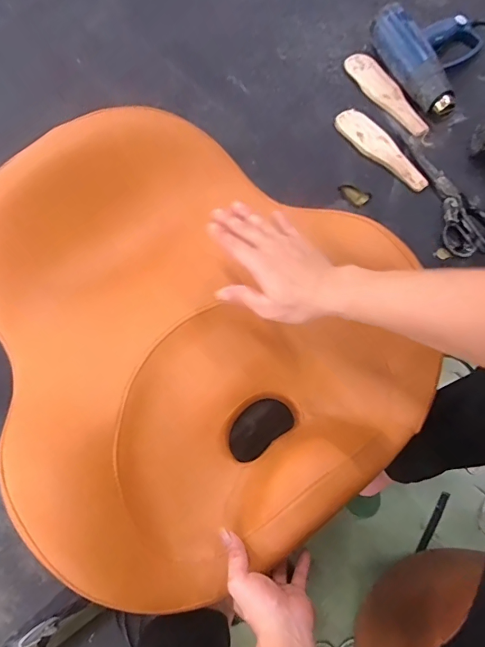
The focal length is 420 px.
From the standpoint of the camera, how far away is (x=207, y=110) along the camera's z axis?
886 mm

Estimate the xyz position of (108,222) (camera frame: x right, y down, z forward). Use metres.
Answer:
(-0.173, -0.129, 0.555)

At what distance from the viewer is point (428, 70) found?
2.672 feet

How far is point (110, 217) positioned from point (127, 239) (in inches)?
1.35

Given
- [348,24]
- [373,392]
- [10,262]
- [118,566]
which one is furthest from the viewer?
[348,24]

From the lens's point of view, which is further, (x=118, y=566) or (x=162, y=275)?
(x=162, y=275)

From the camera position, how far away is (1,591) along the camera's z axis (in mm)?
529

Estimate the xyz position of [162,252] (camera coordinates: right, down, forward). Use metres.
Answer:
(-0.108, -0.094, 0.573)

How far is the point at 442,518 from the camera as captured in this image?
0.820m

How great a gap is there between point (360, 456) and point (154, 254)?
0.380 m

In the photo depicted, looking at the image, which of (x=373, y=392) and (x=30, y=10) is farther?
(x=30, y=10)

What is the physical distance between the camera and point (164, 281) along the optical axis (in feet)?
1.879

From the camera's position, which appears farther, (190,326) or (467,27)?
(467,27)

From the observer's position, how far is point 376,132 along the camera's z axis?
0.796 m

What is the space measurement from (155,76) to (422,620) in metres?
1.054

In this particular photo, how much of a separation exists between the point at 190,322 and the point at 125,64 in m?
0.666

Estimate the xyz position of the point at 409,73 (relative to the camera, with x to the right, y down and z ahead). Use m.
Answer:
(0.320, -0.474, 0.838)

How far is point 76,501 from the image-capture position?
0.442 meters

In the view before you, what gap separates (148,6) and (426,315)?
912 mm

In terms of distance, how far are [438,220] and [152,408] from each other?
560 mm

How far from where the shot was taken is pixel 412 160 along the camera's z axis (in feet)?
2.498

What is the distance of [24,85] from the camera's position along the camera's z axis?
37.35 inches

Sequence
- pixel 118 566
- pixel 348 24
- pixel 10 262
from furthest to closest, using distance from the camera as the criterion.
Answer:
1. pixel 348 24
2. pixel 10 262
3. pixel 118 566
